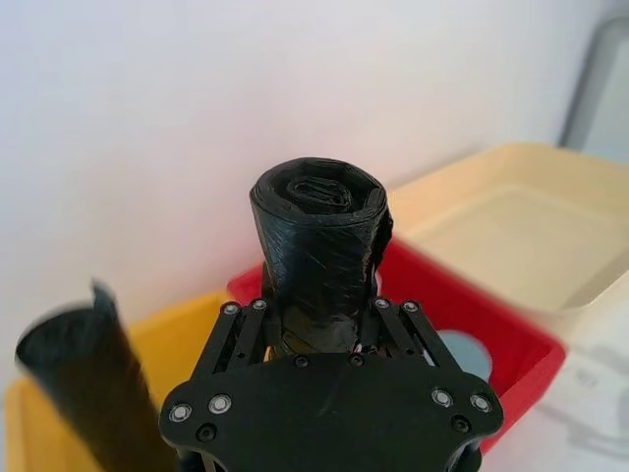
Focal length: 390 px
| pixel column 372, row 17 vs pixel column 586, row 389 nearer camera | pixel column 586, row 389 |
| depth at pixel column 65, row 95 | 29 cm |
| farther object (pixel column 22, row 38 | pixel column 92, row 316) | pixel column 22, row 38 |
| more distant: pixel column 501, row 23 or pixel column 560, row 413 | pixel column 501, row 23 |
